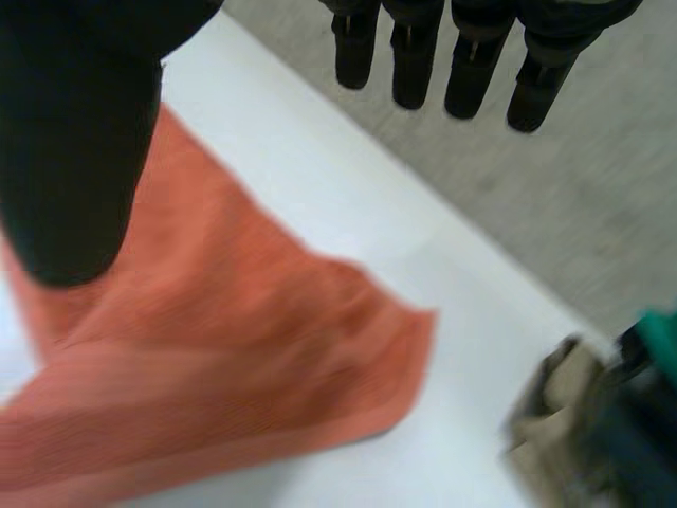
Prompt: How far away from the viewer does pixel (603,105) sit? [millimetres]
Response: Close to 597 millimetres.

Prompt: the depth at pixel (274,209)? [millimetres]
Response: 431 millimetres.

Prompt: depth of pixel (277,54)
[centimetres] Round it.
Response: Approximately 86 centimetres.

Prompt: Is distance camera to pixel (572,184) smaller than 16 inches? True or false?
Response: False

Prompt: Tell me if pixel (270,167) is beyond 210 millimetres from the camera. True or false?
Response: True

